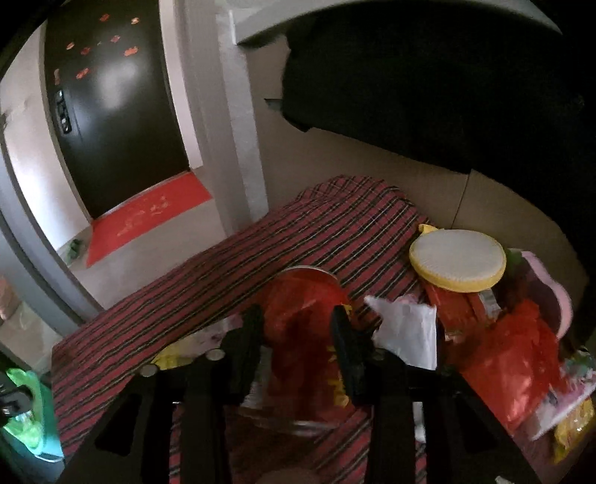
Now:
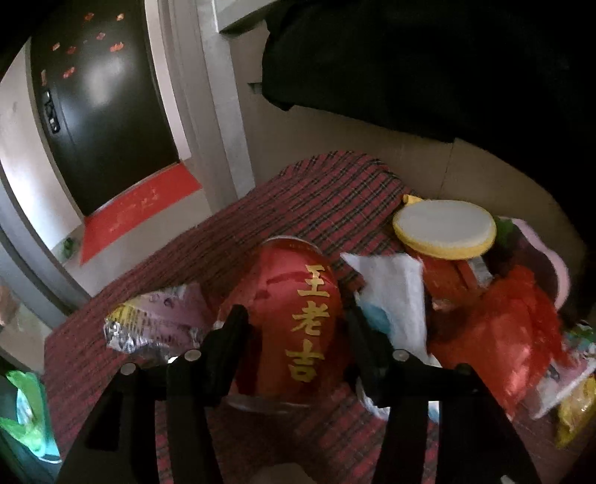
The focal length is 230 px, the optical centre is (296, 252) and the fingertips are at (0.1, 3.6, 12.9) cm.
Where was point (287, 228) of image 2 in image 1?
[306, 255]
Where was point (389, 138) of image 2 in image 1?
[406, 164]
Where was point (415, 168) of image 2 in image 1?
[431, 195]
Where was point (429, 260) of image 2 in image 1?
[442, 292]
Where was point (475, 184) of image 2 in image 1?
[488, 214]
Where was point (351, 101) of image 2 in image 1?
[371, 127]
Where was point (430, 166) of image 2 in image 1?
[445, 194]
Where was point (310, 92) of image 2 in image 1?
[330, 116]
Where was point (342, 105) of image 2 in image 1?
[360, 131]
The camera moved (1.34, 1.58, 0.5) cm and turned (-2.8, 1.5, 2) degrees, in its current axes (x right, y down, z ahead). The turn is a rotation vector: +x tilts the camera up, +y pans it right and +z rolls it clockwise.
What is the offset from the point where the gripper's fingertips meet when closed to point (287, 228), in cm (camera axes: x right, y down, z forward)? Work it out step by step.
In image 1: (306, 255)
Lens distortion: small
Corrected for the turn = (306, 255) rotated by (2.8, -1.5, -2) degrees = (300, 244)
Shift in y = 244 - 228 = 16 px
Pixels from centre = 244 - 252 = -8 px
Depth = (focal length * move down - pixels from centre * move ahead) / shift = (230 * 1.58 - (-8) * 0.5) / 16 = (363.4 - (-4)) / 16 = 367.4 / 16 = 23.0 cm
Right of the camera = (x - centre x) * depth / focal length = (287 - 296) * 23.0 / 230 = -0.9 cm
Down from the camera = (y - centre y) * depth / focal length = (228 - 252) * 23.0 / 230 = -2.4 cm
From the fingertips = (right, down, depth) - fingertips = (-0.9, -2.4, 23.0) - (0.1, 3.6, 12.9) = (-1.0, -6.0, 10.1) cm
Is that point where the fingertips would close? no
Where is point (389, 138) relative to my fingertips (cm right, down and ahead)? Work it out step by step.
In image 1: (406, 164)
Lens distortion: too large to triangulate
Depth by eye ~ 24.6 cm
Right of the camera ~ 11.8 cm
Down from the camera ~ -14.4 cm
From the fingertips = (right, down, depth) - fingertips = (11.8, -14.4, 24.6) - (0.1, 3.6, 12.9) = (11.7, -18.0, 11.7) cm
Is that point where the fingertips would close? no
